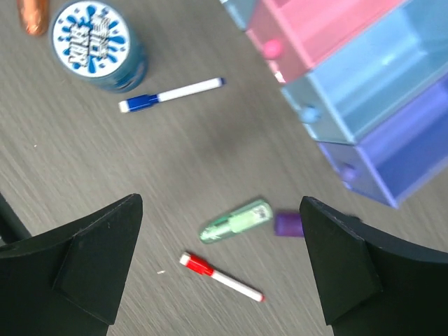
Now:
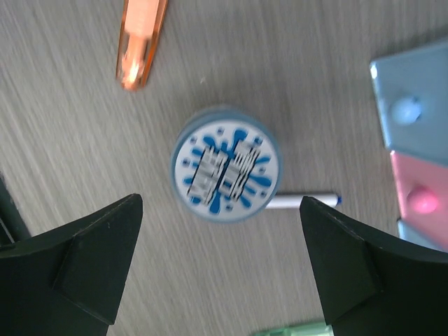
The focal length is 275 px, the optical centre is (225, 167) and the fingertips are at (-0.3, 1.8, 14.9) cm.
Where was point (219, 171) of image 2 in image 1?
[86, 39]
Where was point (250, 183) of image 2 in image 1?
[111, 43]
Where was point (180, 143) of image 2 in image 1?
[53, 26]
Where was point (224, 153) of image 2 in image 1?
[86, 26]
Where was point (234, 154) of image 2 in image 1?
[91, 24]
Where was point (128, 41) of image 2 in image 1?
out of view
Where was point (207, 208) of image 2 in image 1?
[86, 70]
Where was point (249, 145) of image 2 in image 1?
[100, 16]
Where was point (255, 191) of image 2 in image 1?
[117, 49]
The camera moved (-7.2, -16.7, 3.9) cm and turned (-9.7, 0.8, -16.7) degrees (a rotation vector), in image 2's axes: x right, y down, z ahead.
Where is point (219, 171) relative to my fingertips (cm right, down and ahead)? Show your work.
Match in image 1: (86, 39)
Lens distortion: small
Corrected for the turn = (86, 39) rotated by (9.7, -0.8, 16.7) degrees = (120, -65)
Disparity in y = -65 - 171 = -236 px
Pixels from centre = -65 - 167 = -232 px
Depth = (focal length * move down - pixels from centre * move ahead) / disparity = (275 * (-16.7) - (-232) * 3.9) / (-236) = (-4592.5 - (-904.8)) / (-236) = -3687.7 / (-236) = 15.6 cm
Right of the camera = (x - centre x) * depth / focal length = (219 - 225) * 15.6 / 275 = -0.3 cm
Down from the camera = (y - centre y) * depth / focal length = (171 - 167) * 15.6 / 275 = 0.2 cm
From the fingertips = (right, down, depth) - fingertips = (-0.3, 0.2, 15.6) - (-0.3, 1.8, 14.9) = (0.0, -1.6, 0.7) cm
Between the fingers? no
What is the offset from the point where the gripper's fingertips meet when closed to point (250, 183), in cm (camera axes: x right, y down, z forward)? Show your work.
Match in image 1: (111, 43)
Lens distortion: small
Corrected for the turn = (111, 43) rotated by (9.7, -0.8, 16.7) degrees = (146, -51)
Disparity in y = -51 - 183 = -234 px
Pixels from centre = -51 - 167 = -218 px
Depth = (focal length * move down - pixels from centre * move ahead) / disparity = (275 * (-16.7) - (-218) * 3.9) / (-234) = (-4592.5 - (-850.2)) / (-234) = -3742.3 / (-234) = 16.0 cm
Right of the camera = (x - centre x) * depth / focal length = (250 - 225) * 16.0 / 275 = 1.5 cm
Down from the camera = (y - centre y) * depth / focal length = (183 - 167) * 16.0 / 275 = 0.9 cm
From the fingertips = (right, down, depth) - fingertips = (1.5, 0.9, 16.0) - (-0.3, 1.8, 14.9) = (1.8, -0.9, 1.1) cm
Between the fingers? maybe
